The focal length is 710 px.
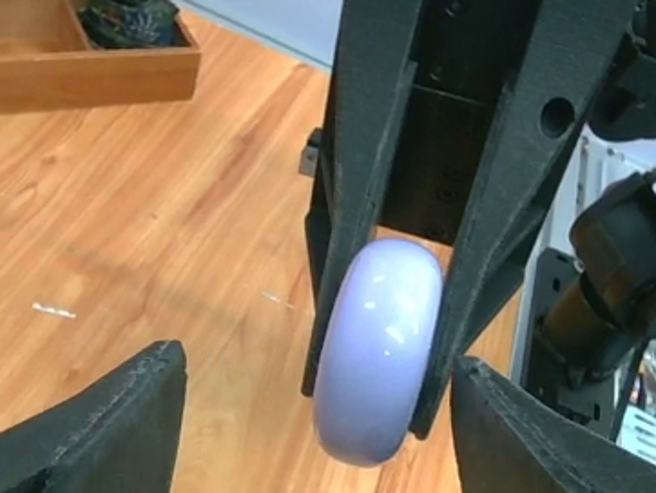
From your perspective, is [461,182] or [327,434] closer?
[327,434]

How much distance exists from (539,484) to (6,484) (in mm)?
61

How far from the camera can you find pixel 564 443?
93mm

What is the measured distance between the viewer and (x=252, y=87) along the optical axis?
65.2 cm

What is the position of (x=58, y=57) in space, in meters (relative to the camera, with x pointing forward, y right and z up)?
(0.521, -0.198, 0.139)

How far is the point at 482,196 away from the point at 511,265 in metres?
0.052

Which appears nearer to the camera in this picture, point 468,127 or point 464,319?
point 464,319

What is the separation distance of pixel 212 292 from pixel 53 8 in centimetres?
28.4

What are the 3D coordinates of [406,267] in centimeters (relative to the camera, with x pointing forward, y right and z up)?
(13.9, 1.5, -0.4)

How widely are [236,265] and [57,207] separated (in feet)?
0.428

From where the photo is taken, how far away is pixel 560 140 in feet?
0.553

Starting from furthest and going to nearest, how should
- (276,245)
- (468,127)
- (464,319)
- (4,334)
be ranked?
(276,245) → (4,334) → (468,127) → (464,319)

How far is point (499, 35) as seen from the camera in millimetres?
188

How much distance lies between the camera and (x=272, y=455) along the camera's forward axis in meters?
0.413

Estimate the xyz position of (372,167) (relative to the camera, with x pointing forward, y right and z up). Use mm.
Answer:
(171, 11, 19)

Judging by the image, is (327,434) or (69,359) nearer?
(327,434)

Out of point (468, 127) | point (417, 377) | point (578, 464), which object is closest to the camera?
point (578, 464)

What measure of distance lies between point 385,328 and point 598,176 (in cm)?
64.4

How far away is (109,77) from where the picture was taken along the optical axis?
1.820 feet

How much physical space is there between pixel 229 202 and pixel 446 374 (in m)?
0.400

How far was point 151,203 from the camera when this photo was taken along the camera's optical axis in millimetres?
519

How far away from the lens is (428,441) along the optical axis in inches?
17.82

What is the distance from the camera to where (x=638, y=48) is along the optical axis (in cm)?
27.3
